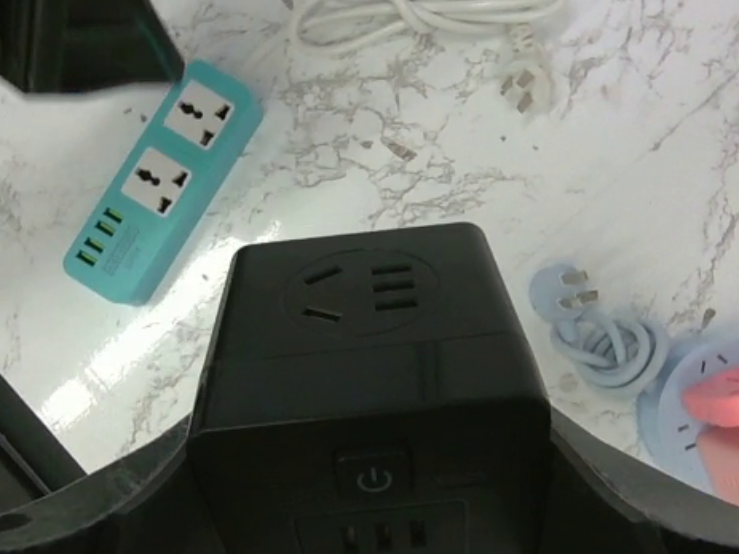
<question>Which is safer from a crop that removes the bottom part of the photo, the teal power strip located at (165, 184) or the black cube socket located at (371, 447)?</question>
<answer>the teal power strip</answer>
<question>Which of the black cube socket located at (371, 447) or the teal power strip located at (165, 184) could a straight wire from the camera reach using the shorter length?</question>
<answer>the black cube socket</answer>
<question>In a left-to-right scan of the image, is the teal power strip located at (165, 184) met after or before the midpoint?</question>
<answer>before</answer>
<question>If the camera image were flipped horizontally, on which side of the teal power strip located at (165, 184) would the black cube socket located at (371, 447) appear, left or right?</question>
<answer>left</answer>
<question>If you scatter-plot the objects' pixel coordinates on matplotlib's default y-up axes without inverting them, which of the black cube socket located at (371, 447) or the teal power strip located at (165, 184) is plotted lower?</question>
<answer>the teal power strip</answer>
